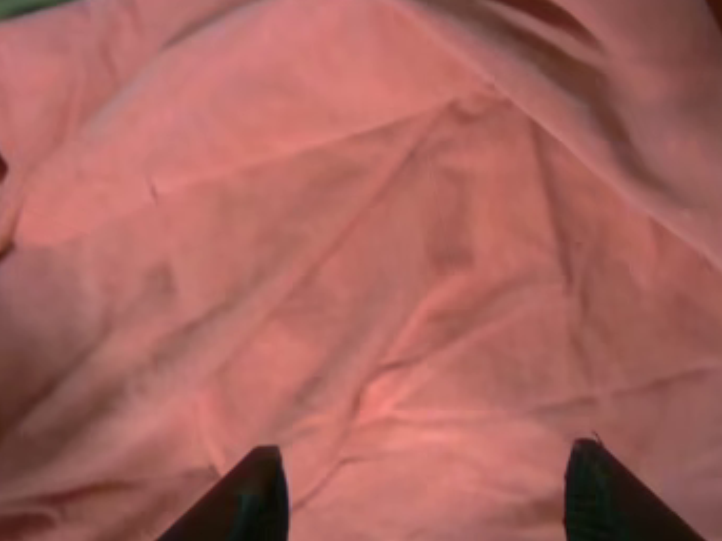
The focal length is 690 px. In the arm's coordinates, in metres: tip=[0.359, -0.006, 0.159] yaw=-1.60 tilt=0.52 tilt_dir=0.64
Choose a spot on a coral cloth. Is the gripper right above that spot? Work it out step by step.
Coral cloth: at (462, 179)
Where the gripper would land: (574, 334)
Offset right in the picture ~ -0.042 m
Offset up in the picture ~ 0.056 m
Picture right, in the arm's axes = (cos(yaw), sin(yaw)) = (cos(-1.60), sin(-1.60)) = (-0.029, -1.000)
Picture up, in the arm's axes = (-sin(yaw), cos(yaw)) = (1.000, -0.029)
Move = offset right * picture right + offset up * picture up = -0.042 * (-0.029, -1.000) + 0.056 * (1.000, -0.029) = (0.057, 0.040) m
Target = tip + move = (0.359, -0.006) + (0.057, 0.040) = (0.416, 0.034) m
Length of the move = sqrt(0.057**2 + 0.040**2) = 0.070 m
Lined up (within 0.02 m)? 0.070 >= 0.02, so no
